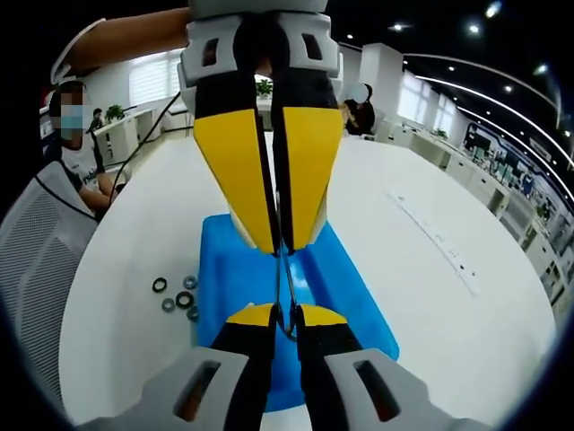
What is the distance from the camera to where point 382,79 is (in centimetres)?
295.4

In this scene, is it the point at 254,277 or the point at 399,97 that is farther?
the point at 399,97

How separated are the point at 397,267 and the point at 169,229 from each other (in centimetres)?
31.1

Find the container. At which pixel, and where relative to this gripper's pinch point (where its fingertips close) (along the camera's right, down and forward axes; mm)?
[350, 297], offset (46, 2, 15)

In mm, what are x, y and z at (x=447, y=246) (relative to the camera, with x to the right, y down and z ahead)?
(285, 48, 252)

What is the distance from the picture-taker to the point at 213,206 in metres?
0.272

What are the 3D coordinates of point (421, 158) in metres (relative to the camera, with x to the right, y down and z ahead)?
(0.678, -0.313, 0.761)

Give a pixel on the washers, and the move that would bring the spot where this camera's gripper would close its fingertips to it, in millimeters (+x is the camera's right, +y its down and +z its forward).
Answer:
[180,299], offset (-111, 17, 27)

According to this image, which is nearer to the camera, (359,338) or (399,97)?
(359,338)

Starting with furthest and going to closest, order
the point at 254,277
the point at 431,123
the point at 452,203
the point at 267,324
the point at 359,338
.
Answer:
1. the point at 431,123
2. the point at 452,203
3. the point at 254,277
4. the point at 359,338
5. the point at 267,324

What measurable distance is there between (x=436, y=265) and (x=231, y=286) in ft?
0.928

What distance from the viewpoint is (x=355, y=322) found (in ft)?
0.430

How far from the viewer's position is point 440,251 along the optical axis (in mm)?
242

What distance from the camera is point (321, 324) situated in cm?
8.0

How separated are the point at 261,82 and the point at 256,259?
3224 mm

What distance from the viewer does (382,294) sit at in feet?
0.596

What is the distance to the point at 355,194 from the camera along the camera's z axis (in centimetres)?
34.8

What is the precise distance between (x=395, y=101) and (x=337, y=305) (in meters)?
4.949

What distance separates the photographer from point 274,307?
0.099 meters
